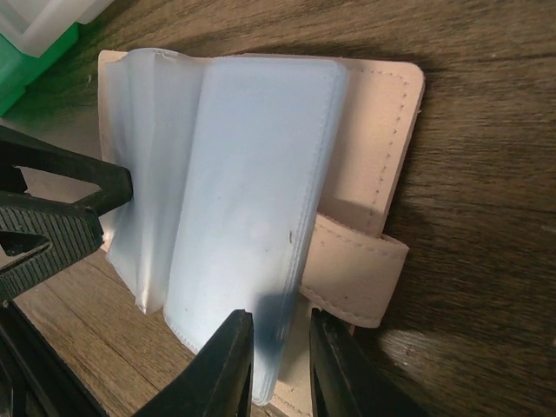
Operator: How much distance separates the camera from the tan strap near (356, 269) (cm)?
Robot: about 8.1 centimeters
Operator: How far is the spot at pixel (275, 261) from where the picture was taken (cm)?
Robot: about 9.2 centimeters
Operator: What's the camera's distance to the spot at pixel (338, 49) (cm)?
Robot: about 9.6 centimeters
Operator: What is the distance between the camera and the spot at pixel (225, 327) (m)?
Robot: about 0.080 meters
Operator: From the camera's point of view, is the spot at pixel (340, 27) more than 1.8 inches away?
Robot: yes
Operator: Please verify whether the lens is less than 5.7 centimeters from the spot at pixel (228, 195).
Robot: no
